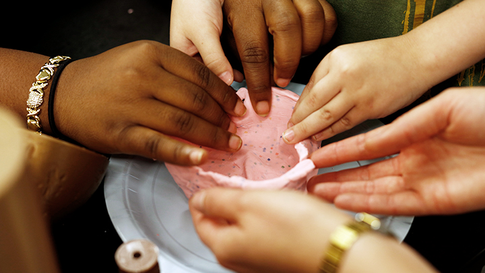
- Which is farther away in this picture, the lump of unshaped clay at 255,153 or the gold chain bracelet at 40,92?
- The lump of unshaped clay is the farther one.
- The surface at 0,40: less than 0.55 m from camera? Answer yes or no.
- yes
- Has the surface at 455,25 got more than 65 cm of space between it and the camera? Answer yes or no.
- no
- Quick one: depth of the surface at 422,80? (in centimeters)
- Looks like 26.8 cm.
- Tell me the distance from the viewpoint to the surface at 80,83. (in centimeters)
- Roughly 25.2 cm.
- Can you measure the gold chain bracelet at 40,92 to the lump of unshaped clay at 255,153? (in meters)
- roughly 0.164 m
